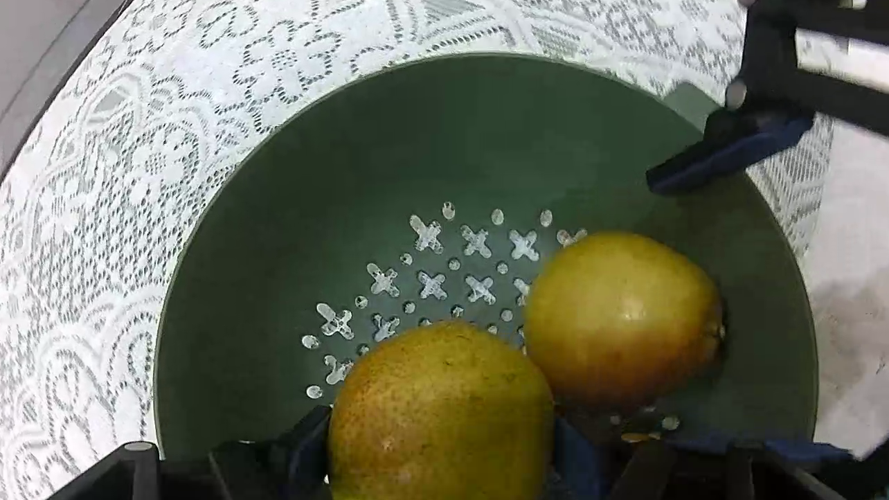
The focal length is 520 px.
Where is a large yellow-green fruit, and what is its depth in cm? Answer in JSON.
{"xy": [442, 419], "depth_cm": 12.1}
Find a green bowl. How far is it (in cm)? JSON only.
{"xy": [334, 241], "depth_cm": 20.1}
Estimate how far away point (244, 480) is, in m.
0.087
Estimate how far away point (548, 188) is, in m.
0.200
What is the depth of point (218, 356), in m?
0.161
